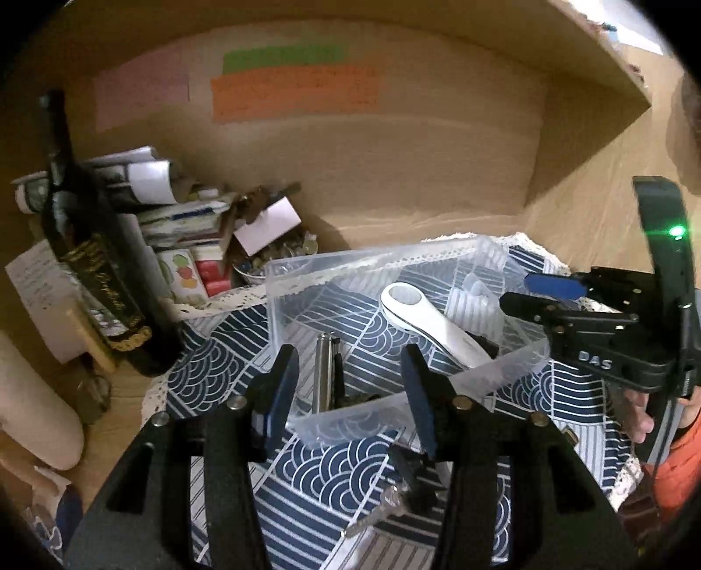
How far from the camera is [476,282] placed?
325 mm

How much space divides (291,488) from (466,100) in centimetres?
49.1

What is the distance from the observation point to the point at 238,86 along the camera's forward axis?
0.232 meters

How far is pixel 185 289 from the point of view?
0.254 m

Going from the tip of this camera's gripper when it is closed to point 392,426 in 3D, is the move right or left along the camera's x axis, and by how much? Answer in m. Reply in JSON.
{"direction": "right", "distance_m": 0.033}

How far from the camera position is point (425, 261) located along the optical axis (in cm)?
34.4

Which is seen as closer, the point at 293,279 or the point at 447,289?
the point at 293,279

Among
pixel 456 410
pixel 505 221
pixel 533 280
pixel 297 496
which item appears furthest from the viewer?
pixel 505 221

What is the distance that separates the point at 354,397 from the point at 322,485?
8.1 cm

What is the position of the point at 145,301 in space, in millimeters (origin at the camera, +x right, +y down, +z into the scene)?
(-194, 17, 201)

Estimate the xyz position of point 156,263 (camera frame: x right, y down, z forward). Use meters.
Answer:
(-0.190, -0.020, 0.213)

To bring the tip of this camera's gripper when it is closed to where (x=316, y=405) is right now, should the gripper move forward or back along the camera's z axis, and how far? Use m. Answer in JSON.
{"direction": "forward", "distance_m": 0.071}

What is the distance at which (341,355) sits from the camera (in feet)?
0.816

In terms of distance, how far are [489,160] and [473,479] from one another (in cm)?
45.6

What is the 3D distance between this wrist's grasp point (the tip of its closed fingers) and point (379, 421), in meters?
0.073

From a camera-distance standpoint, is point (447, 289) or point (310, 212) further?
point (310, 212)

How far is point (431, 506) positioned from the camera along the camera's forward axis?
142 millimetres

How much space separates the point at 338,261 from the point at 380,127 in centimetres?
19.3

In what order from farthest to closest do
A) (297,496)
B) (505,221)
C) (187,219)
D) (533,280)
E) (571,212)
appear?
(505,221) → (571,212) → (187,219) → (533,280) → (297,496)

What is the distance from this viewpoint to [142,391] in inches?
7.95

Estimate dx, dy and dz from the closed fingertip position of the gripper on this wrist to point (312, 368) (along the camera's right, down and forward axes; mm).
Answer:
(-35, 43, 106)

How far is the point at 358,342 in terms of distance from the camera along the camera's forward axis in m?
0.267

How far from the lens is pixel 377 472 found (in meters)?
0.167

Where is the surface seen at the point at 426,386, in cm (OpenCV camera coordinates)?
(2.7, 3.6, 8.8)

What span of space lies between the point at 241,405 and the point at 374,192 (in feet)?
1.136

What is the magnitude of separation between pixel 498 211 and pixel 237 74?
47.8 cm

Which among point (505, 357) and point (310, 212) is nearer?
point (505, 357)
